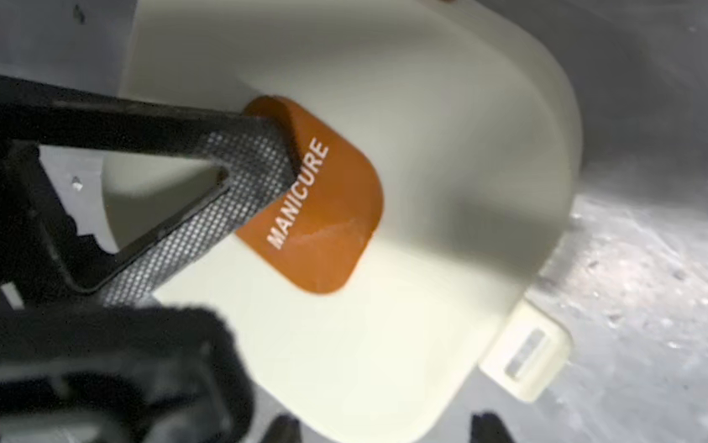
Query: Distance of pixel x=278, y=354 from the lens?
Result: 151 mm
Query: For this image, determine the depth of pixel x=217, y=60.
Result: 120 mm
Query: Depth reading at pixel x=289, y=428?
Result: 102 mm
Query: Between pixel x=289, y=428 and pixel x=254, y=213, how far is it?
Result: 45 mm
